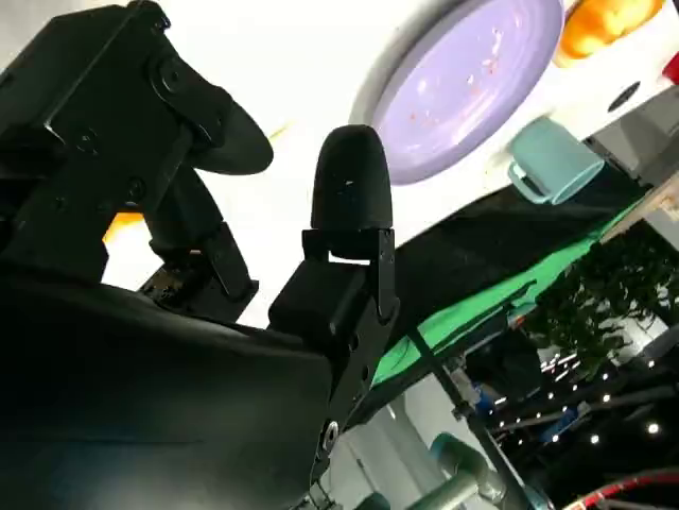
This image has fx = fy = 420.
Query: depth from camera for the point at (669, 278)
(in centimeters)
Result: approx. 182 centimetres
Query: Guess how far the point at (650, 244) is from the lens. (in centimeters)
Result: approx. 187 centimetres
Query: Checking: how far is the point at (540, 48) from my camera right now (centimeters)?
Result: approx. 36 centimetres
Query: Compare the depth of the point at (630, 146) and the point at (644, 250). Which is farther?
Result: the point at (644, 250)
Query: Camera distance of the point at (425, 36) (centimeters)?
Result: approx. 28 centimetres
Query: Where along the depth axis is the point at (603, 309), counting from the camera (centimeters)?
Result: approx. 201 centimetres
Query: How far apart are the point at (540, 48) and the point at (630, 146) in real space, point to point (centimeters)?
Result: approx. 129 centimetres
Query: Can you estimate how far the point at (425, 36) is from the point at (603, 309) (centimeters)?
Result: approx. 217 centimetres
